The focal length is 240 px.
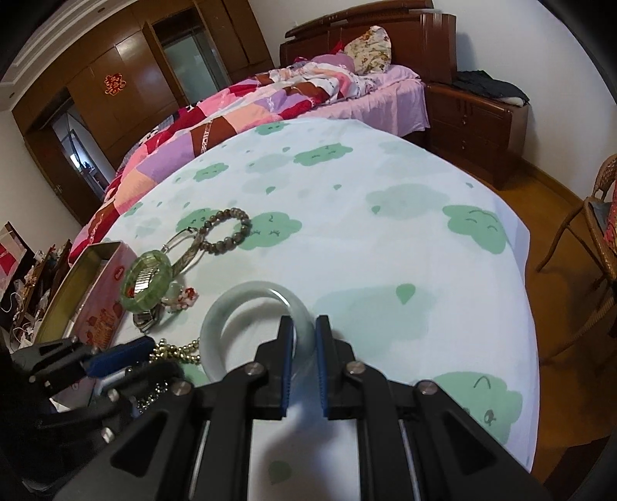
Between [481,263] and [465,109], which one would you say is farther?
[465,109]

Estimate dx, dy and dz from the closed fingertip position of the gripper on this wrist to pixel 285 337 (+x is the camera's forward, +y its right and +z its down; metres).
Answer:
(-0.029, -0.008, -0.004)

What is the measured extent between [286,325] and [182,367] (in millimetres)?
96

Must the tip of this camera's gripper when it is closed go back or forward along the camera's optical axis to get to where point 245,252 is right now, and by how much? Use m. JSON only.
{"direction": "forward", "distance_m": 0.067}

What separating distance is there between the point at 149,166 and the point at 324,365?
97.6 cm

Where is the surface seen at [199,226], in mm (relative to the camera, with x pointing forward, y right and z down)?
(246, -114, -41)

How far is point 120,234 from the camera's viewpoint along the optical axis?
0.324m

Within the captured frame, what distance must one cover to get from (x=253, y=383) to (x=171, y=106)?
11.248 ft

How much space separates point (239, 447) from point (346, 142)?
0.951 ft

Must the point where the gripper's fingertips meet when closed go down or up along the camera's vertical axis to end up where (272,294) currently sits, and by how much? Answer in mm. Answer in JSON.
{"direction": "up", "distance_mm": 19}

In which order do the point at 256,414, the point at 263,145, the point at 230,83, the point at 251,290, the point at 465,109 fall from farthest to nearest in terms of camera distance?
the point at 230,83 > the point at 465,109 > the point at 263,145 > the point at 251,290 > the point at 256,414

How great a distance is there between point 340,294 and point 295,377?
5.6 centimetres

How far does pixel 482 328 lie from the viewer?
3.64 inches

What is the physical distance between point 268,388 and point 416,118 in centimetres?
139.0

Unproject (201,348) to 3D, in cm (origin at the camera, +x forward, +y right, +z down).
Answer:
(12.5, -5.9, 5.0)

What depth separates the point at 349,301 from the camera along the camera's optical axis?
135 mm

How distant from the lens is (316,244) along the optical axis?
174 mm

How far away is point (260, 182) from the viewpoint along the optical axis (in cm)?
25.9

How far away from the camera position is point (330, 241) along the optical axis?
6.71 inches

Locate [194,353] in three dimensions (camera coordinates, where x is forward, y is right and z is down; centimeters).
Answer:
(14.7, -7.6, 6.4)

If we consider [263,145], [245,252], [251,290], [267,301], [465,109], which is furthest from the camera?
[465,109]

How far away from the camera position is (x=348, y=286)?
14.2cm

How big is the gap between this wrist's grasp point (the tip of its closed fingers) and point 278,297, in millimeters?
22

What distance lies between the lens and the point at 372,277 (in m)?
0.139

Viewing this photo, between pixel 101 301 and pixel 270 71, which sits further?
pixel 270 71

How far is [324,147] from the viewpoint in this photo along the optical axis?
0.862 feet

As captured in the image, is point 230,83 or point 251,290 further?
point 230,83
